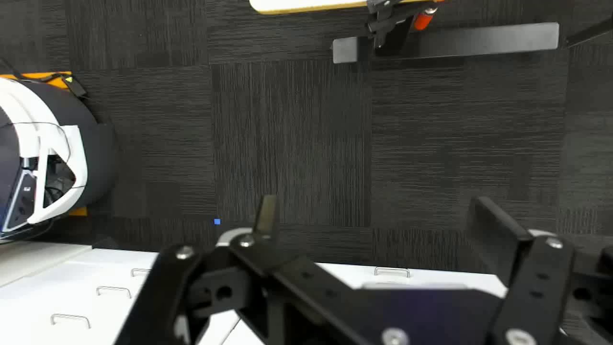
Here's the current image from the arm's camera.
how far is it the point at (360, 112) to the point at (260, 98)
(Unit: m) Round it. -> My estimate is 0.38 m.
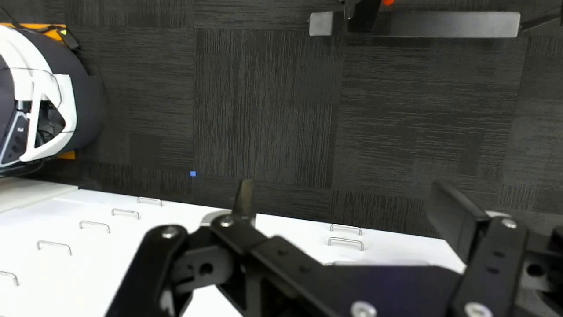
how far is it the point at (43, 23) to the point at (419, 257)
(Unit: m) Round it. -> My estimate is 1.84 m.
